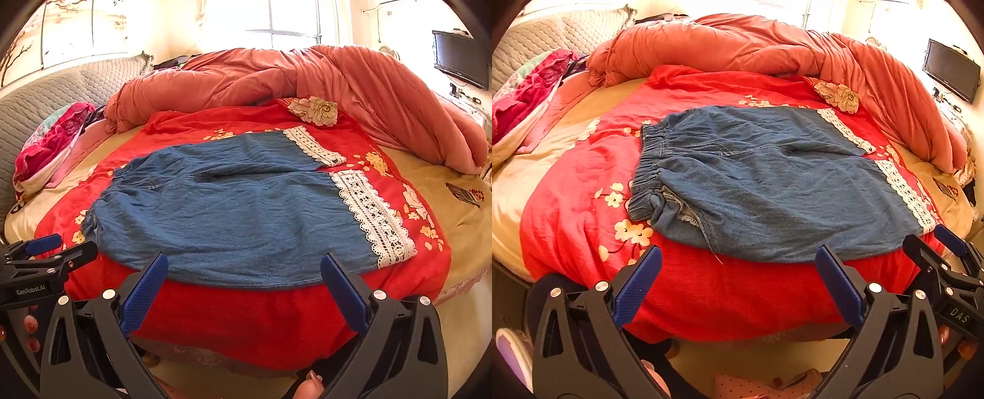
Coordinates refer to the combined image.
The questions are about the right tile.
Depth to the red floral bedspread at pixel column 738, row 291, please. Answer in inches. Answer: Estimated at 6.6 inches.
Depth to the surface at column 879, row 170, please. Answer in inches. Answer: Estimated at 12.6 inches.
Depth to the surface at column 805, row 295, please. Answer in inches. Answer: Estimated at 6.9 inches.
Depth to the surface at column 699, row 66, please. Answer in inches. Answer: Estimated at 21.3 inches.
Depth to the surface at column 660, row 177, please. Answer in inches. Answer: Estimated at 7.7 inches.
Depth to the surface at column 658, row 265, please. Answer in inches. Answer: Estimated at 4.0 inches.
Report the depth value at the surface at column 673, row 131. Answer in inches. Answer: Depth: 12.0 inches.
